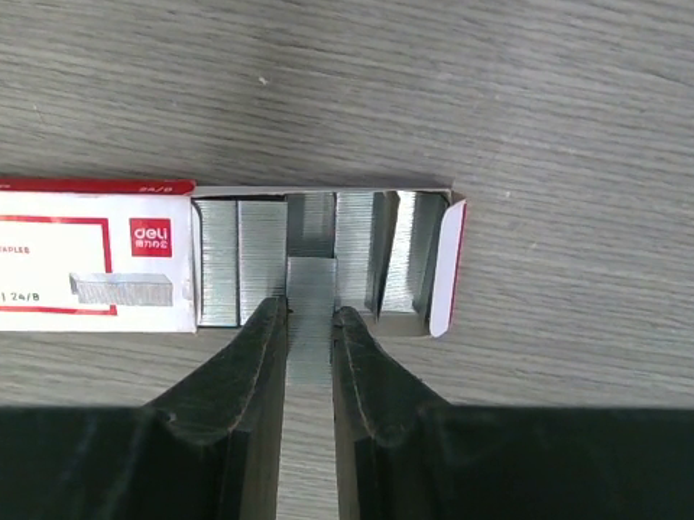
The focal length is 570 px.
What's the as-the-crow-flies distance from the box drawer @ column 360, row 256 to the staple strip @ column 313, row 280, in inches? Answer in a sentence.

The segment joining the box drawer @ column 360, row 256 and the staple strip @ column 313, row 280 has a length of 0.6 inches.

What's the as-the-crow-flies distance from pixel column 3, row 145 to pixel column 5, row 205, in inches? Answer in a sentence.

The segment joining pixel column 3, row 145 and pixel column 5, row 205 has a length of 0.7 inches.

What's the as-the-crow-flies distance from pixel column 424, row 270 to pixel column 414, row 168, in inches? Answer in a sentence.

The segment joining pixel column 424, row 270 and pixel column 414, row 168 has a length of 1.1 inches.

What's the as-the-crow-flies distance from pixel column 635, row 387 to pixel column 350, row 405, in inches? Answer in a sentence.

The segment joining pixel column 635, row 387 and pixel column 350, row 405 has a length of 5.3 inches.

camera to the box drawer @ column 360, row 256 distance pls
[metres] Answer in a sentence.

In this image, the depth of the box drawer @ column 360, row 256 is roughly 0.153 metres.

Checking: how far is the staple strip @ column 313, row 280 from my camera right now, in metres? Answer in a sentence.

The distance between the lens and the staple strip @ column 313, row 280 is 0.153 metres.

